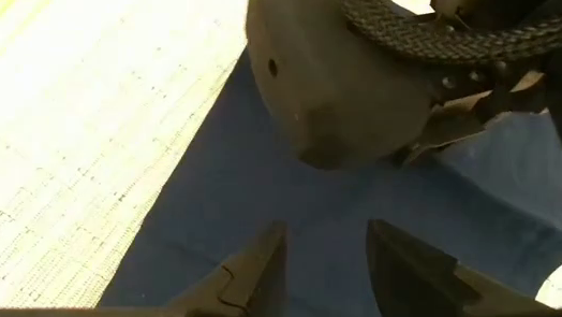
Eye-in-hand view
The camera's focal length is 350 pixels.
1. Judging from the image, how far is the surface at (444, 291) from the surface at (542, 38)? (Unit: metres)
0.088 m.
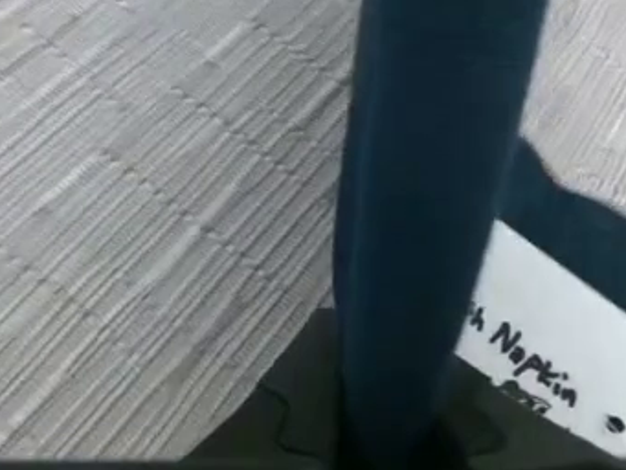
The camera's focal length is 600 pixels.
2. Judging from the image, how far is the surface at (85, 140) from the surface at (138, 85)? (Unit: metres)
0.019 m.
